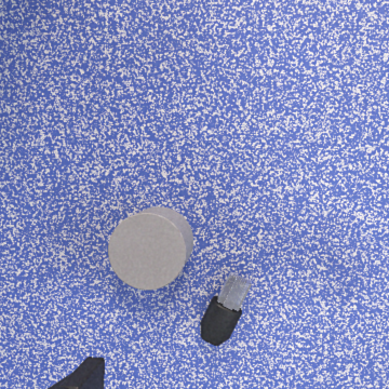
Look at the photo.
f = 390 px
fingertip distance (the cylinder) ... 6.8 centimetres.
tool-frame up/down offset to the plug ... Up 1.0 centimetres.
gripper lateral delta to the plug ... Left 1.2 centimetres.
